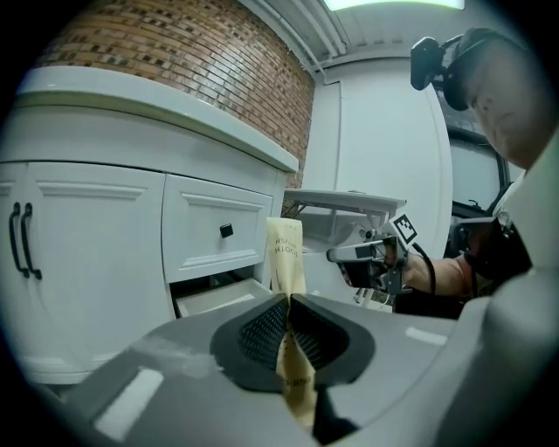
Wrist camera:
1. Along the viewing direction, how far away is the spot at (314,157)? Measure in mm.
1275 mm.
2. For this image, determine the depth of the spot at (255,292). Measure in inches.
16.8 in.
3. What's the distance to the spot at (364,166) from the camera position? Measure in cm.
102.0 cm.
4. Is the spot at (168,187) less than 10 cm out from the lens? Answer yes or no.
No.
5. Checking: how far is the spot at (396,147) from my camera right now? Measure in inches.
33.6 in.
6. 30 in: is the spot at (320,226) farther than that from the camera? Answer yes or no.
Yes.
